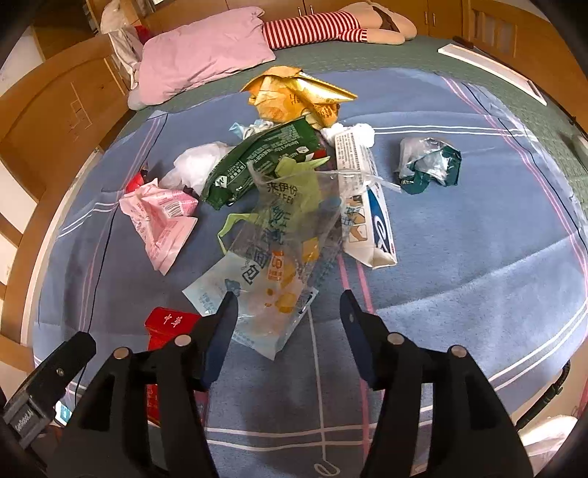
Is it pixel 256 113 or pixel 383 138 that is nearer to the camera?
pixel 383 138

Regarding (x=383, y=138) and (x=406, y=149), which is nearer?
(x=406, y=149)

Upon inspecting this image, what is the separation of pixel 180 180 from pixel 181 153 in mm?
158

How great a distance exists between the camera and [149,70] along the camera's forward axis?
508 mm

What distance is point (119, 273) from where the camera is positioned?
8.78 inches

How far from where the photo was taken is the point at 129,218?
27.1 centimetres

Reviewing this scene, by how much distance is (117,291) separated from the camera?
209mm

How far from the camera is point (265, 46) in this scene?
56.9 centimetres

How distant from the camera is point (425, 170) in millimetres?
176

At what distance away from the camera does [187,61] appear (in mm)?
520

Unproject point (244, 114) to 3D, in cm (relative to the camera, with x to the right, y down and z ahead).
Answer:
(-8.3, -22.0, 35.3)

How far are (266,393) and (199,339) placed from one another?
0.307ft

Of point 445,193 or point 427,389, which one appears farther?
point 445,193

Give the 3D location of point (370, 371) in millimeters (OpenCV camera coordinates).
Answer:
(28, 46, 66)

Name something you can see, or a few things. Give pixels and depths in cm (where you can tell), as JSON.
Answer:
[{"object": "clear printed bag", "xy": [271, 265]}, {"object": "red cigarette box", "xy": [168, 323], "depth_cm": 14.7}, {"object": "blanket", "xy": [459, 257], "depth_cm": 15.6}]

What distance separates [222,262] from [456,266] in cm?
18.7

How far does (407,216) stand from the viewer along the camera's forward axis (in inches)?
7.37

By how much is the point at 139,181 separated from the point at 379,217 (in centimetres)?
29.7
